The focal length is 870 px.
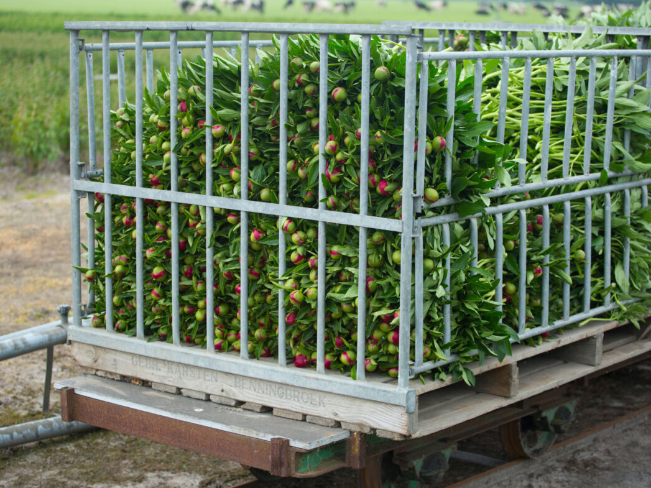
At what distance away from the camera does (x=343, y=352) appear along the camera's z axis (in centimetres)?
403

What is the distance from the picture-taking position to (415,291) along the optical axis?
3.79m

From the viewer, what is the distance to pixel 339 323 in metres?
4.04

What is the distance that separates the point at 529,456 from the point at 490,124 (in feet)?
8.22

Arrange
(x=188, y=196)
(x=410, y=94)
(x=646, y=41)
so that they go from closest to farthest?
1. (x=410, y=94)
2. (x=188, y=196)
3. (x=646, y=41)

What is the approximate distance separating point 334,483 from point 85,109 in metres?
14.1

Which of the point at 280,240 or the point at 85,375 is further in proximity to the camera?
the point at 85,375

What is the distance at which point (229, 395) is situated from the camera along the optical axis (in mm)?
4363

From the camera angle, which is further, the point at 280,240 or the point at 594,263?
the point at 594,263

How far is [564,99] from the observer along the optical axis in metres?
5.37

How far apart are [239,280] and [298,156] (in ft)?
2.42

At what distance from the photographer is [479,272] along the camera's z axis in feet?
13.4

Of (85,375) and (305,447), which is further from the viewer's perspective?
(85,375)

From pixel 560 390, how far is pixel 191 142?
8.98 ft

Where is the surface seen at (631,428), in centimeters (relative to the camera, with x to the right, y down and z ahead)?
(221, 133, 630)

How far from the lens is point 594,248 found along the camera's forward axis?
5085 mm

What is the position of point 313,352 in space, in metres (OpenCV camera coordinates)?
(-0.06, 0.52, 4.17)

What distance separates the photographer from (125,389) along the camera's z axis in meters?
4.63

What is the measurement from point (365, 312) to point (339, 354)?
33 centimetres

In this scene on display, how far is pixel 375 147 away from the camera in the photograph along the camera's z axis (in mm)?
3840

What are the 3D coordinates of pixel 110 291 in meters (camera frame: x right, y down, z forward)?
(-1.17, 0.26, 4.74)

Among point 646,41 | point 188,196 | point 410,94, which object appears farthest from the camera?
point 646,41

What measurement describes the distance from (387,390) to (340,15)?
1599 inches
